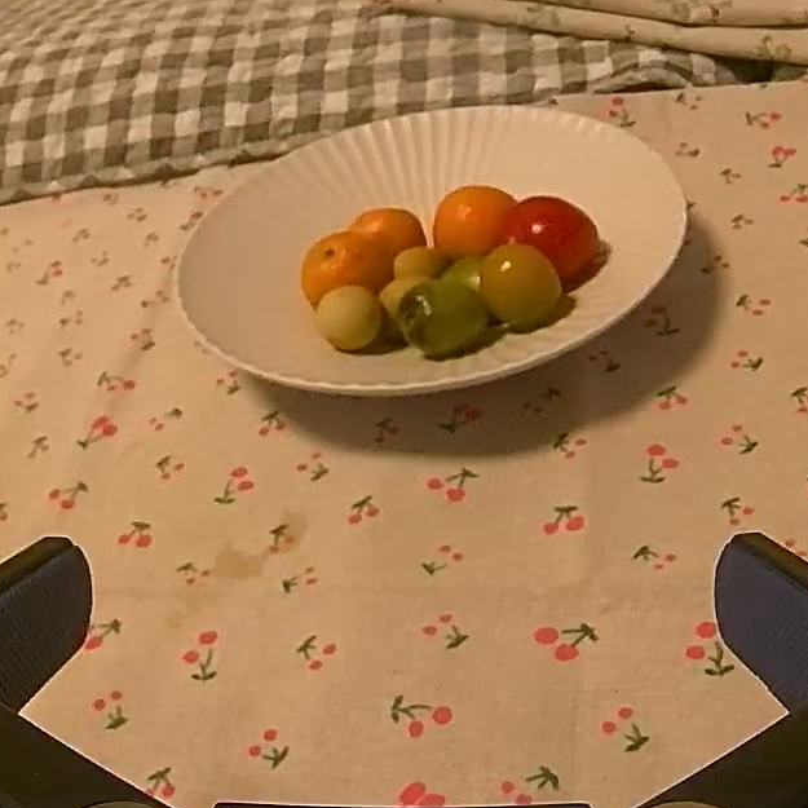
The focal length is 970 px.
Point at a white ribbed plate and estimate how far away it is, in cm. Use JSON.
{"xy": [274, 221], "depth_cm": 45.3}
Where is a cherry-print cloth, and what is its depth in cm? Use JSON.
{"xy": [791, 402], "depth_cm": 32.6}
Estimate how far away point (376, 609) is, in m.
0.291
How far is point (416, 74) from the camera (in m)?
0.551
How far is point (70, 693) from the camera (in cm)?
28.1
